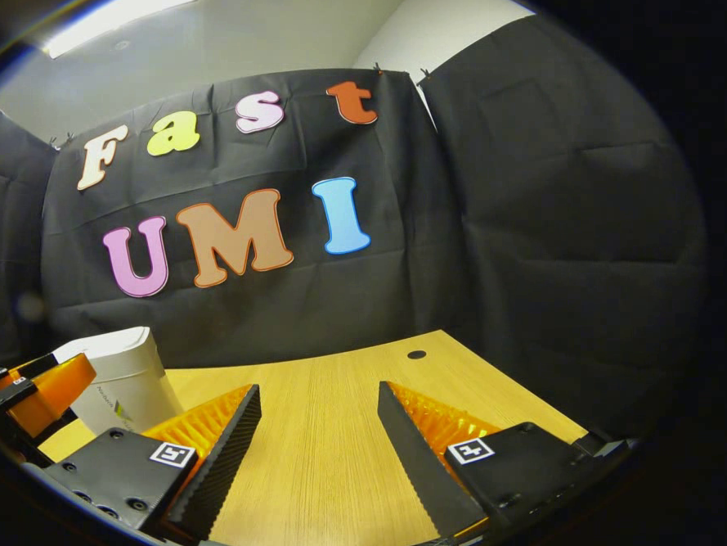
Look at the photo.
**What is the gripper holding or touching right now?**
The gripper is open and isn't holding anything.

**What distance is the wooden desk at (319, 462) from the camera at? [centimeters] Use a full sentence.**
Relative to the camera, the wooden desk at (319, 462) sits at a depth of 31.5 centimetres.

**What's the straight distance from pixel (404, 331) over to pixel (479, 429)? [centimeters] Use a full sentence.**
As the crow flies, pixel (404, 331) to pixel (479, 429) is 83.1 centimetres.

**camera to pixel (311, 236) distance pls
[centimeters] Use a full sentence.**
The range from the camera to pixel (311, 236) is 84.3 centimetres.

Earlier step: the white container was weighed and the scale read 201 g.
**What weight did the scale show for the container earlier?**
The scale showed 201 g.

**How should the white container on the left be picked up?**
Grip its sides gently, keeping it upright

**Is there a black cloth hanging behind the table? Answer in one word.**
Yes

**Between the wooden desk at (319, 462) and pixel (510, 332), how far is it? [centimeters] Use a full sentence.**
The wooden desk at (319, 462) lies at a distance from pixel (510, 332) of about 82.8 centimetres.

